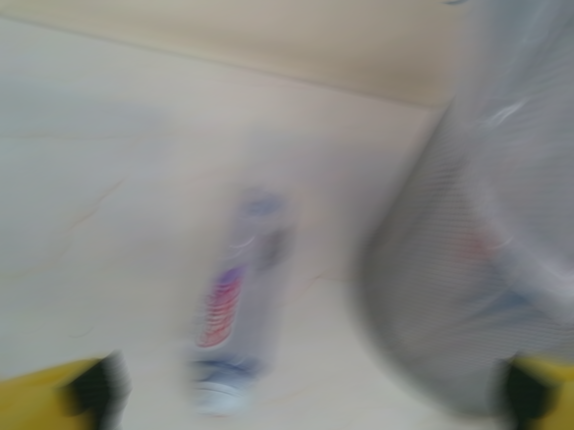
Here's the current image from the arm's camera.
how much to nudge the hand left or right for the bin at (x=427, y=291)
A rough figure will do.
Right: 9 cm.
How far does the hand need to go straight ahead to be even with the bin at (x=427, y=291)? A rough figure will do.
17 cm.
